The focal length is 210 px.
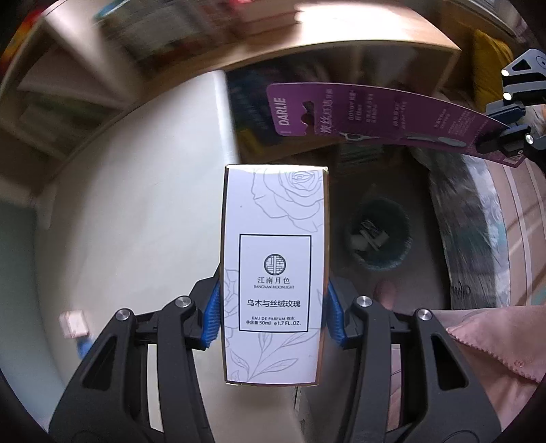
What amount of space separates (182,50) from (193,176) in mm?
270

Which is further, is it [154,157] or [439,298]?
[439,298]

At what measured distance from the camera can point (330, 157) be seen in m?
0.800

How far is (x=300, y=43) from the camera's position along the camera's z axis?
0.832ft

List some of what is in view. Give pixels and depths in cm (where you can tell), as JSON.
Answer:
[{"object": "perfume box", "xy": [275, 272], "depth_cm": 8.2}, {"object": "small pink-and-white box", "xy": [72, 323]}, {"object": "counter", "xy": [129, 211], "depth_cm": 21.9}, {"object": "card", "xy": [375, 120], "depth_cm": 9.9}, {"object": "dark round waste bin", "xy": [380, 234], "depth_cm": 76.5}]

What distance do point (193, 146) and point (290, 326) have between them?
0.214 meters

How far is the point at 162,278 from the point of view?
0.631ft

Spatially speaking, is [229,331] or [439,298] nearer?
[229,331]

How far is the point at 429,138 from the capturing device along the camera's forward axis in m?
0.103

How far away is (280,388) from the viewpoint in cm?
15.0

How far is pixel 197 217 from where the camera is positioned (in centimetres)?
20.1

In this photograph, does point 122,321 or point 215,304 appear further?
point 215,304

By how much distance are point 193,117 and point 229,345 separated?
0.824 feet

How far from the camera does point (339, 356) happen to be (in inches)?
29.49

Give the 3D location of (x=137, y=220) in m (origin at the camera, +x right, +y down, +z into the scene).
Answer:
(-0.163, 0.008, 0.214)

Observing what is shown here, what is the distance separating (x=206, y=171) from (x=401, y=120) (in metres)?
0.184

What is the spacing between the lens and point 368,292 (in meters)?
0.819

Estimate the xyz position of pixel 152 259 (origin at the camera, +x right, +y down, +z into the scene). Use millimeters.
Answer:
(-132, 50, 199)
